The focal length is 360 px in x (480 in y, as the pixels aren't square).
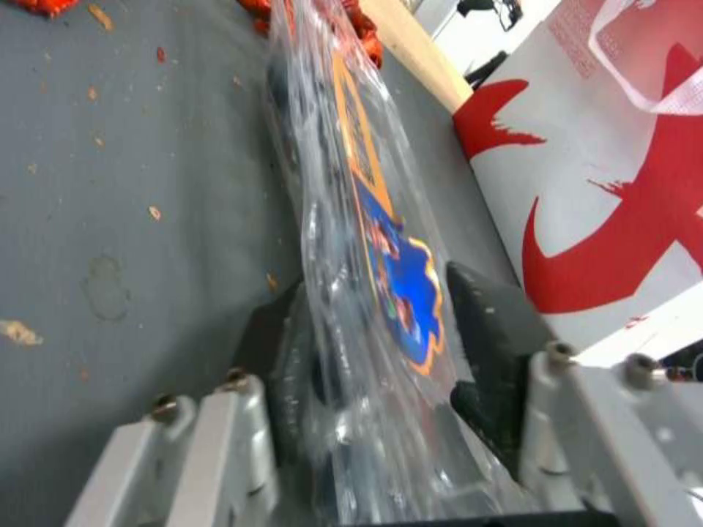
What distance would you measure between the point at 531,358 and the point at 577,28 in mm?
413

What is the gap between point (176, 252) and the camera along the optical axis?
120 mm

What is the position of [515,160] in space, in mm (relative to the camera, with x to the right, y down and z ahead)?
(193, -92, 413)

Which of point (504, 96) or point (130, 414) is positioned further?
point (504, 96)

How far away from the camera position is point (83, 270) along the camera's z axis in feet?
0.323

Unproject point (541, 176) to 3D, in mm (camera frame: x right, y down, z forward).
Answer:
(210, -74, 389)

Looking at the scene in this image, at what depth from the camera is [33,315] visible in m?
0.087

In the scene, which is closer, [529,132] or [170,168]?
[170,168]

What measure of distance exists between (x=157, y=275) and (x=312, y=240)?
0.051 metres

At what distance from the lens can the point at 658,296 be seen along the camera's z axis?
0.310 metres

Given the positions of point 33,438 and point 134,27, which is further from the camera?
point 134,27

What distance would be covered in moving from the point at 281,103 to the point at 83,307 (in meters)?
0.103

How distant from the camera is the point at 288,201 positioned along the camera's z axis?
0.172m

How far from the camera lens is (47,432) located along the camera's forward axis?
0.080m

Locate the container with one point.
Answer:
(345, 182)

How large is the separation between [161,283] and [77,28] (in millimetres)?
80

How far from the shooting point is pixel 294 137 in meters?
0.151

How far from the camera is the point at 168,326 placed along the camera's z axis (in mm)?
108
